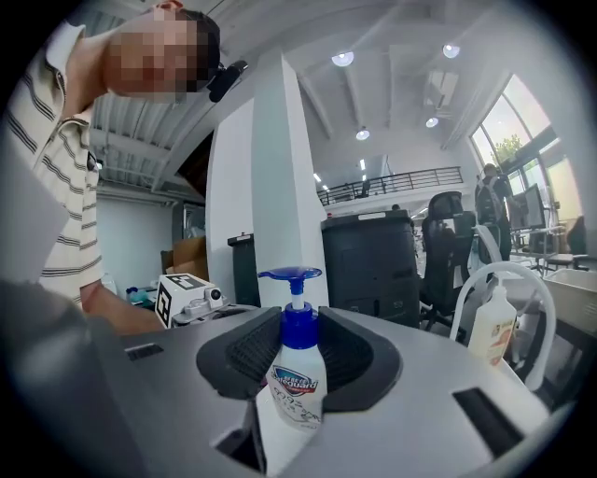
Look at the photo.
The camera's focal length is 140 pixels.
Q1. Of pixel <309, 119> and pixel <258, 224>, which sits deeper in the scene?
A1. pixel <309, 119>

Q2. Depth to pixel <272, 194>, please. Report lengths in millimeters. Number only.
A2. 511

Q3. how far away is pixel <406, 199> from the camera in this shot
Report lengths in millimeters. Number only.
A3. 4173

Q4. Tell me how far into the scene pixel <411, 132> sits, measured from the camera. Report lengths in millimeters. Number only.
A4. 3858

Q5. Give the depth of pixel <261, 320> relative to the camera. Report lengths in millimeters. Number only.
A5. 85

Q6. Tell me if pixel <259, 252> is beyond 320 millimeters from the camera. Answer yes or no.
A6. Yes.

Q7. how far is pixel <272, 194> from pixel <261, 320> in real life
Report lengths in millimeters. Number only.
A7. 484

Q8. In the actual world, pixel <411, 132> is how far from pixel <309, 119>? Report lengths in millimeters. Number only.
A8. 4090

